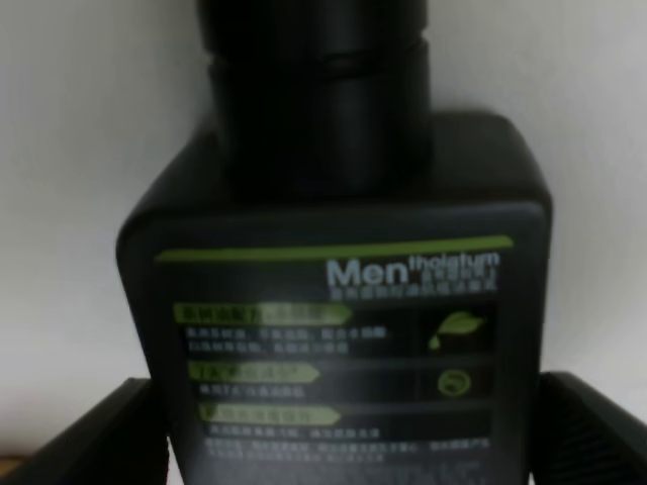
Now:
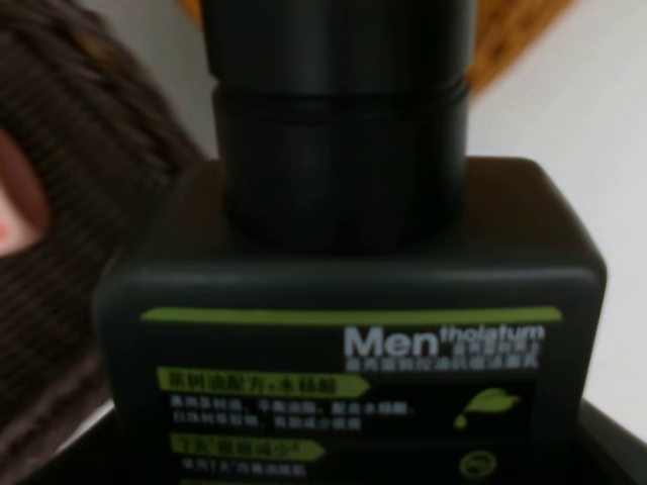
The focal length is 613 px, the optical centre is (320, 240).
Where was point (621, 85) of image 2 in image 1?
out of view
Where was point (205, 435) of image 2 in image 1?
moved
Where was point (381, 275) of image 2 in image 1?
moved
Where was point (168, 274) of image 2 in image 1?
moved
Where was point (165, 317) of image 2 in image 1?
moved
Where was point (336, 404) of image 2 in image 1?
moved
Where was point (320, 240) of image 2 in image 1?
moved
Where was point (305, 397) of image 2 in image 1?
moved
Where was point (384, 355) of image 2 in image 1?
moved
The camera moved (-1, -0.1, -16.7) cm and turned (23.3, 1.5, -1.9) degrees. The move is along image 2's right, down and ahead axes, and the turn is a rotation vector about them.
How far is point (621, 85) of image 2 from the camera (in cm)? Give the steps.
In image 1: out of view, so can't triangulate
Estimated depth: about 26.9 cm
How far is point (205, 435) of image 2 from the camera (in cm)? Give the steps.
In image 1: it moved, so can't triangulate
Estimated depth: about 8.3 cm
